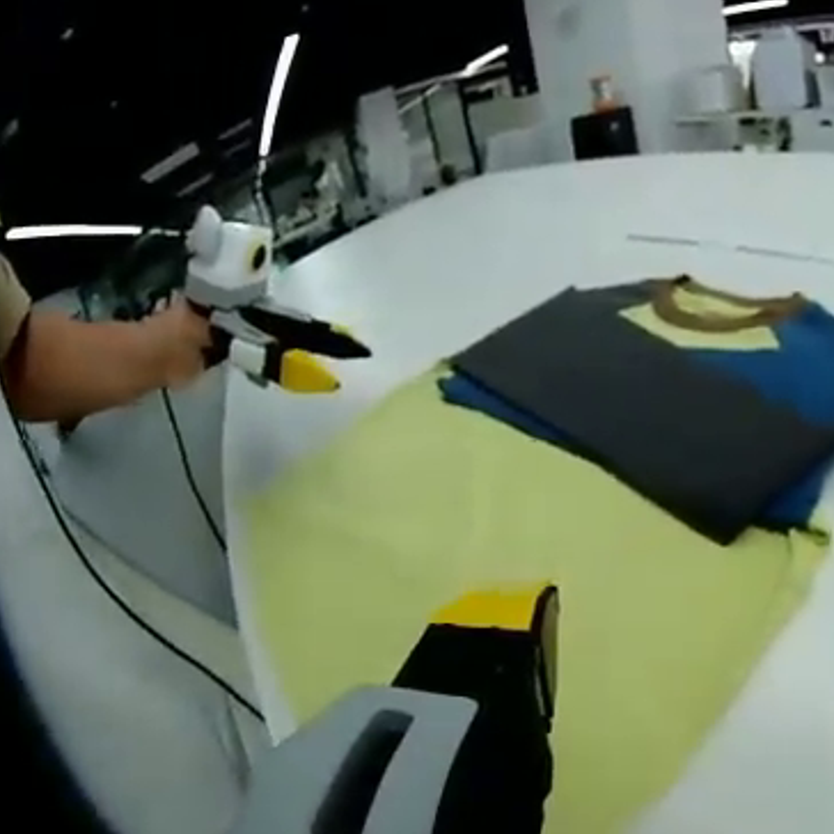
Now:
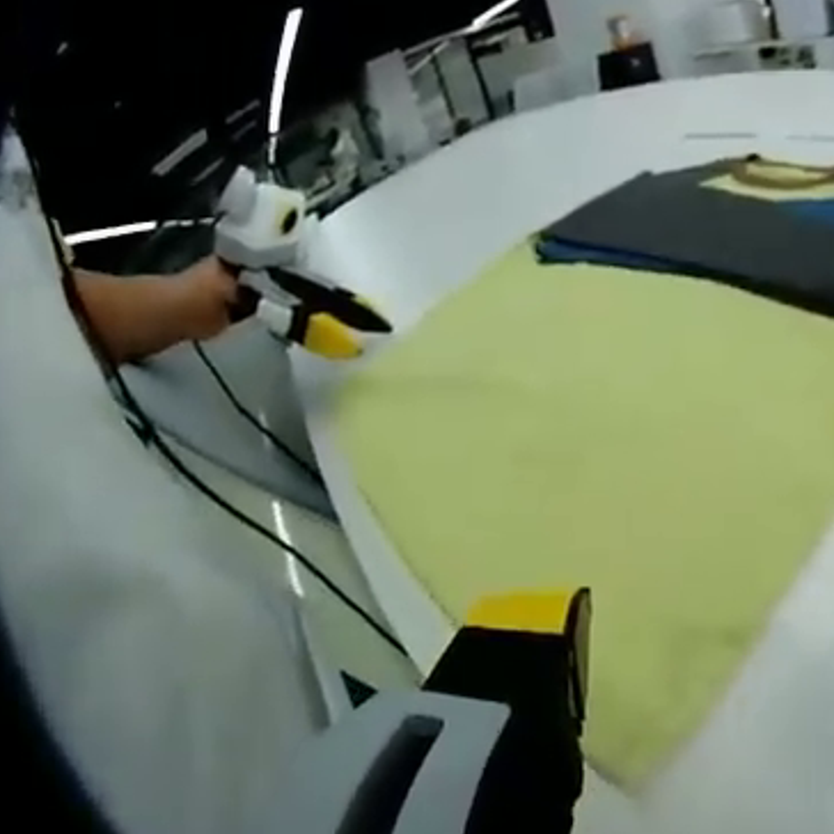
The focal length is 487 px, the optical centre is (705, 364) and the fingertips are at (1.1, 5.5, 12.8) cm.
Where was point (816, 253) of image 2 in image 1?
[714, 439]
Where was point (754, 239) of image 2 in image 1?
[652, 410]
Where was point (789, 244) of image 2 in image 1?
[688, 421]
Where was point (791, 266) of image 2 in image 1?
[681, 458]
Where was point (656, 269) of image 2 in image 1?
[545, 438]
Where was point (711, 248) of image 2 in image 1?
[604, 419]
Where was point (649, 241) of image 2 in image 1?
[544, 398]
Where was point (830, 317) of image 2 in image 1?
[710, 538]
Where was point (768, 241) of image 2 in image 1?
[666, 415]
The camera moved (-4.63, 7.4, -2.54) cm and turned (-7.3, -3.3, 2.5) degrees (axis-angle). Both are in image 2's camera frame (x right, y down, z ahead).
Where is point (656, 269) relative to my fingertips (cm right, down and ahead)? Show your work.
Match in image 1: (545, 438)
Lens distortion: small
Corrected for the turn = (545, 438) rotated by (7.3, 3.3, -2.5) degrees = (579, 381)
Parallax in y = 381 - 269 = 112 px
Pixels from centre = 381 - 364 = 17 px
Depth = (focal length * move down - pixels from centre * move ahead) / parallax = (487 * 7.4 - 17 * (-2.54)) / 112 = (3603.8 - (-43.18)) / 112 = 3646.98 / 112 = 32.6 cm
Right of the camera: about -3.4 cm
Down from the camera: about -6.5 cm
From the fingertips = (right, down, depth) - fingertips = (-3.4, -6.5, 32.6) - (1.1, 5.5, 12.8) = (-4.5, -12.0, 19.8) cm
Between the fingers? no
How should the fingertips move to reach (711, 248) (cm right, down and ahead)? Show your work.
Match in image 1: (604, 419)
Lens distortion: small
Corrected for the turn = (604, 419) rotated by (7.3, 3.3, -2.5) degrees = (635, 360)
Parallax in y = 360 - 248 = 112 px
Pixels from centre = 360 - 364 = -4 px
Depth = (focal length * move down - pixels from centre * move ahead) / parallax = (487 * 7.4 - (-4) * (-2.54)) / 112 = (3603.8 - 10.16) / 112 = 3593.64 / 112 = 32.1 cm
Right of the camera: about 0.4 cm
Down from the camera: about -7.8 cm
From the fingertips = (right, down, depth) - fingertips = (0.4, -7.8, 32.1) - (1.1, 5.5, 12.8) = (-0.7, -13.3, 19.3) cm
Between the fingers? no
